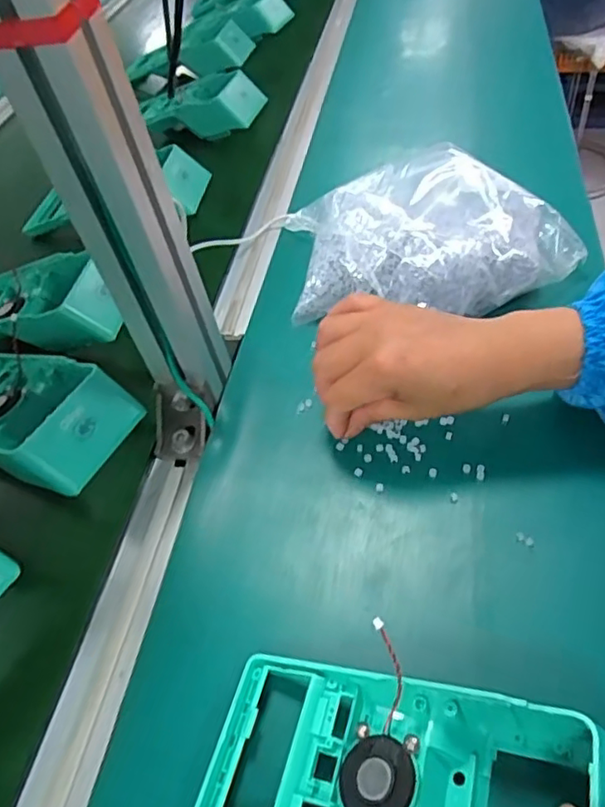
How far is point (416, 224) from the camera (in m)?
0.480
